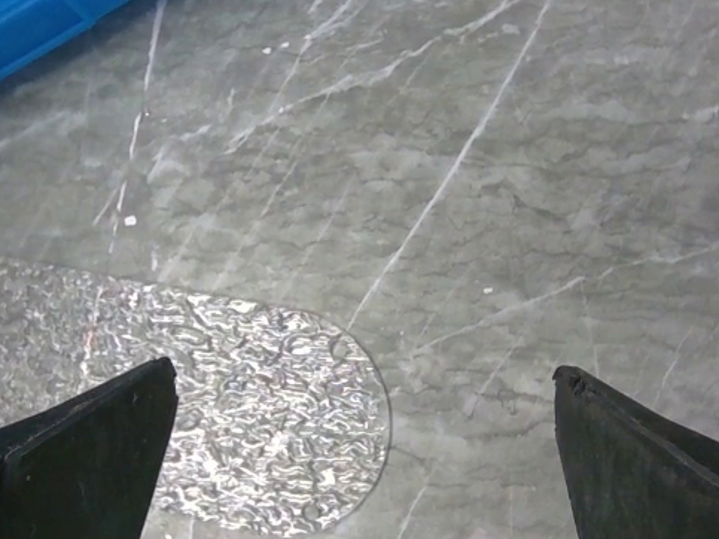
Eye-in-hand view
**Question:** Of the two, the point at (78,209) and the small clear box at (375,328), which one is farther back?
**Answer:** No small clear box in this image

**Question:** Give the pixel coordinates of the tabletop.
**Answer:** (634,164)

